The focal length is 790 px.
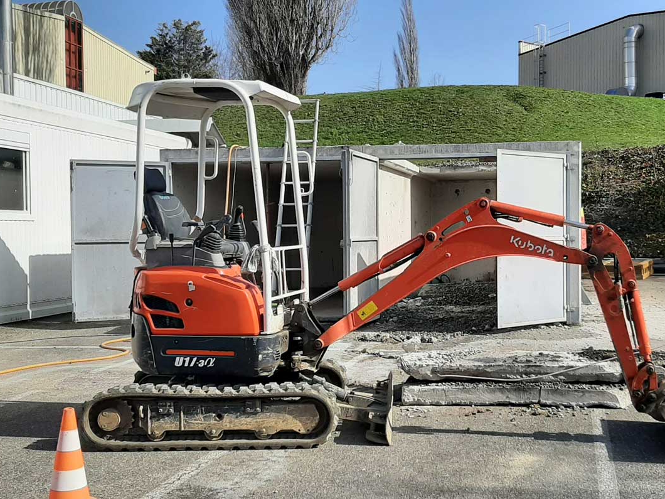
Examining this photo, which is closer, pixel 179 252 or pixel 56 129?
pixel 179 252

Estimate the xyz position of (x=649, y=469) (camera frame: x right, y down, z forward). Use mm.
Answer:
(2123, 1478, 5389)

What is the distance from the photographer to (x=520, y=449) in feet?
19.3

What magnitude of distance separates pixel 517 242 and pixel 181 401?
110 inches

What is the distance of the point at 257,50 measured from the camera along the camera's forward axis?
4284 centimetres

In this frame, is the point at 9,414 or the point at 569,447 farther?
the point at 9,414

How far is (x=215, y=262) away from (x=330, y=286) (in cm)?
1244

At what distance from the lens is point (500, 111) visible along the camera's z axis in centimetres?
3468

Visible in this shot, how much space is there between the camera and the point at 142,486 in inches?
198

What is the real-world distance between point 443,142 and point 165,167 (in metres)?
20.3

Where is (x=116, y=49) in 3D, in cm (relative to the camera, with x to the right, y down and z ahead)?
(-836, -774, 3048)

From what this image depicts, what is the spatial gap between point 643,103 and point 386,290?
34.3 metres

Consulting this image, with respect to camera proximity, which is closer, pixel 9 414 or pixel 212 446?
pixel 212 446

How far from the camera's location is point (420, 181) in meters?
19.1

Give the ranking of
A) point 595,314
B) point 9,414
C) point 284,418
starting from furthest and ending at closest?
point 595,314 → point 9,414 → point 284,418

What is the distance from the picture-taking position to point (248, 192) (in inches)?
644

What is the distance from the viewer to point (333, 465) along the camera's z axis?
5491 millimetres

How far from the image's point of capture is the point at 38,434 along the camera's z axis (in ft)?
20.8

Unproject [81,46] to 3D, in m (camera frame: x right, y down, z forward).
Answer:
(-9.03, -7.30, 28.35)

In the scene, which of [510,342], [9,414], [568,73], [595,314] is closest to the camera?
[9,414]

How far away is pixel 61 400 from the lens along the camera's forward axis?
24.7 ft

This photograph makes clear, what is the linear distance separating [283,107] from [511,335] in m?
6.23

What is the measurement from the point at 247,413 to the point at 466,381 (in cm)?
240
